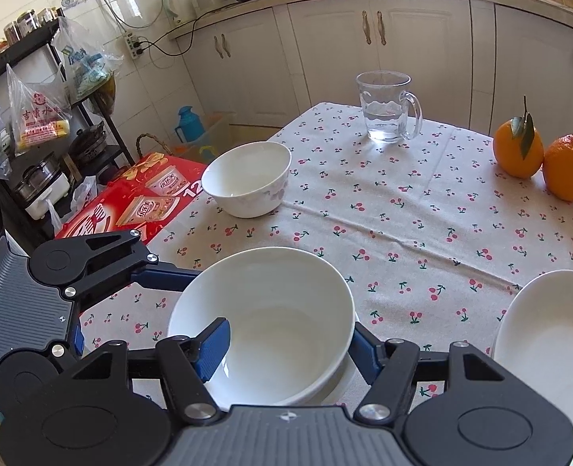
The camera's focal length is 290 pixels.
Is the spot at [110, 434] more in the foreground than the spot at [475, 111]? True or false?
true

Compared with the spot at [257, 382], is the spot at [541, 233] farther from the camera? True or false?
true

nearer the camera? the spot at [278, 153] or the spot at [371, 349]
the spot at [371, 349]

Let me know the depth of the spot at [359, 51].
100.5 centimeters

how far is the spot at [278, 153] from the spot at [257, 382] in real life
27.6 centimeters

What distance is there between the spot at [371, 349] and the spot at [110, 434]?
9.4 centimeters

